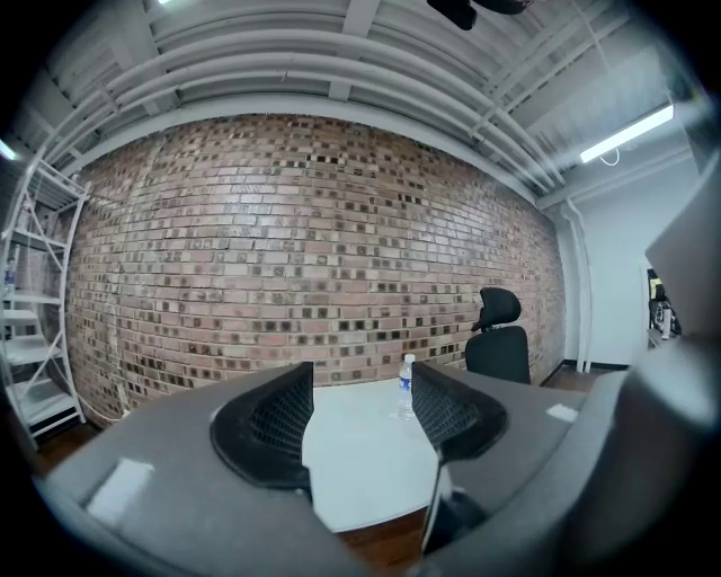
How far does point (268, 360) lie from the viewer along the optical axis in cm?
64.1

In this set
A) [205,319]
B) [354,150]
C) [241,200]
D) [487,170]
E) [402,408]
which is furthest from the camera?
[487,170]

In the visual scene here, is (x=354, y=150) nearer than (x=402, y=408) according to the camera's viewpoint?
No

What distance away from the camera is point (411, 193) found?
93.0cm

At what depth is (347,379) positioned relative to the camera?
72.4 centimetres

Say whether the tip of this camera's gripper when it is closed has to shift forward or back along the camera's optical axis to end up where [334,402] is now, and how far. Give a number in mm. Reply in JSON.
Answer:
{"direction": "forward", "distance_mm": 452}

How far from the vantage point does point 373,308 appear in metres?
0.793

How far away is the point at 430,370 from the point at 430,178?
1.267 m

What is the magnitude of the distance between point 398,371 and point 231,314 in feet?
2.696

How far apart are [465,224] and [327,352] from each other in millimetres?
1171

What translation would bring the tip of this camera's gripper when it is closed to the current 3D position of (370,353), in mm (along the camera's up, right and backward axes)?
(-269, 31, -657)

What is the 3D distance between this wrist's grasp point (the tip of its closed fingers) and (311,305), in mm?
649

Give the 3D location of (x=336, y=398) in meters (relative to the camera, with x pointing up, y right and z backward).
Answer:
(-0.449, -0.101, -0.595)

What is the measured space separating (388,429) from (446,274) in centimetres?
83.3

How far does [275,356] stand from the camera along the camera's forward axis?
0.651 meters

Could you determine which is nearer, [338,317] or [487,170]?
[338,317]

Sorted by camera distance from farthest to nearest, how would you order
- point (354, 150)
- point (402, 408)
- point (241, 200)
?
point (354, 150)
point (241, 200)
point (402, 408)

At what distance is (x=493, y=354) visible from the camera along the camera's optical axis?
52.6 cm

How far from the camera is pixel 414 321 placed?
2.774 ft

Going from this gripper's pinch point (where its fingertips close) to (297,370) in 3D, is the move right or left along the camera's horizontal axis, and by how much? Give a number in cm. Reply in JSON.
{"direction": "left", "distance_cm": 4.2}

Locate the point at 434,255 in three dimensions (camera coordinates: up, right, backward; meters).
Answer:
(0.171, 0.416, -0.922)

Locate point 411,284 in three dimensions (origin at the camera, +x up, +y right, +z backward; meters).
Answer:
(0.003, 0.260, -0.861)

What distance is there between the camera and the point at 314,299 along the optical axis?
724 mm

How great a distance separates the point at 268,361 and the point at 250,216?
0.655 meters

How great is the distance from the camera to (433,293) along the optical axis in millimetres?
894

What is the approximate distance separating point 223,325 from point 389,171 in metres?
1.180

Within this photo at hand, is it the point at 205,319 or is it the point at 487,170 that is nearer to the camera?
the point at 205,319
